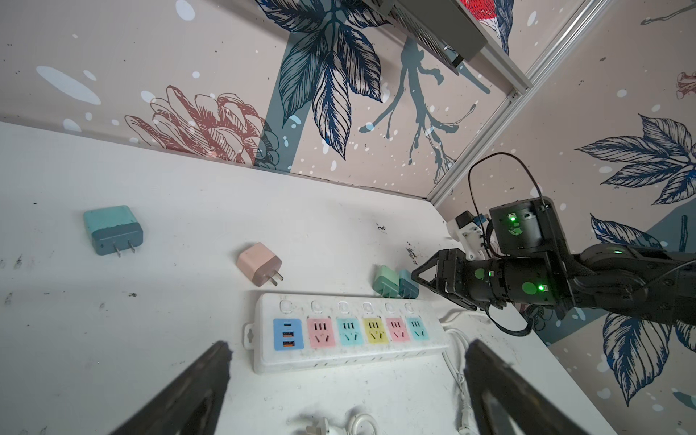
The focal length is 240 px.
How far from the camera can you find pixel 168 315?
263mm

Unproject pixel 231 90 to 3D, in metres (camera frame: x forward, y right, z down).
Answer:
(0.450, -0.211, -0.209)

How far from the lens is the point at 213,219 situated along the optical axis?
0.377 metres

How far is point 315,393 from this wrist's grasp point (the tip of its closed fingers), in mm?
236

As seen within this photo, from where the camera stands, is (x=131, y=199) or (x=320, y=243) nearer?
(x=131, y=199)

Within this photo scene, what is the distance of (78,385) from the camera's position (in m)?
0.200

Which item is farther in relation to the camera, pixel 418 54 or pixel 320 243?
pixel 418 54

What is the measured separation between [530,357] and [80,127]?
93.4 centimetres

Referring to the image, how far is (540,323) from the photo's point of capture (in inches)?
25.52

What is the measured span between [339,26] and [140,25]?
310 mm

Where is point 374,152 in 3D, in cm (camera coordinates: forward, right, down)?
(68.7, 7.8, -15.6)

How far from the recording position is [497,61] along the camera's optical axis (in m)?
0.584

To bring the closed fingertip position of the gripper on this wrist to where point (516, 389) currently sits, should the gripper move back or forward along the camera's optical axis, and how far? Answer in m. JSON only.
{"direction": "back", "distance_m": 0.026}

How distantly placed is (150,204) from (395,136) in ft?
1.848

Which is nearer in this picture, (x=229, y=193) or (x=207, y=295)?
(x=207, y=295)

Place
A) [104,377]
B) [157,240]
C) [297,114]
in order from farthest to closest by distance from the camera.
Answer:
1. [297,114]
2. [157,240]
3. [104,377]

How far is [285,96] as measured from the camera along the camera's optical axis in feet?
1.624

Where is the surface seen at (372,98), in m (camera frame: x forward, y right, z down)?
(0.580, 0.063, -0.251)

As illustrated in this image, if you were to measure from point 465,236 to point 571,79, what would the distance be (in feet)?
1.811

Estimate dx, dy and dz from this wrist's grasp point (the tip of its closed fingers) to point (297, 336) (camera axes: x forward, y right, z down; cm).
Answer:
(18.8, -5.6, 8.4)

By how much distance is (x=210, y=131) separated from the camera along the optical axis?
1.566 ft

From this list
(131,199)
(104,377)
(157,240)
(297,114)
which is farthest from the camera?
(297,114)

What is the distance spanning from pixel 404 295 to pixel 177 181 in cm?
42.8

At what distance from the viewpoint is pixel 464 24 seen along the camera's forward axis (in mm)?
360

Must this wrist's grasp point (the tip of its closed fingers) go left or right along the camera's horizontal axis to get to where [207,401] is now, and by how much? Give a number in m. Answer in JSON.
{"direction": "left", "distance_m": 0.045}

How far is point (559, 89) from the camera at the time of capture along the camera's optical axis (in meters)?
0.646

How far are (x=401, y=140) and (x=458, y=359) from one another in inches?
20.13
